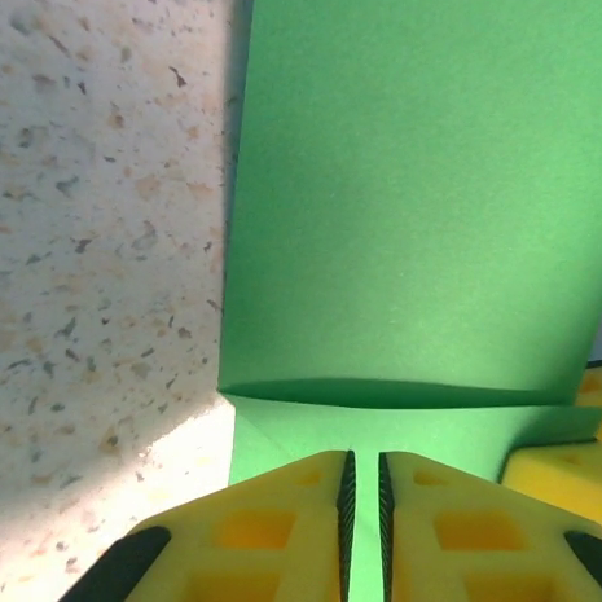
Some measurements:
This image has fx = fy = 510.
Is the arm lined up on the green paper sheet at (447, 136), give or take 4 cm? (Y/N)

N.

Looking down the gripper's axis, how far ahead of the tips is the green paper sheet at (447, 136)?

Approx. 4.6 cm.

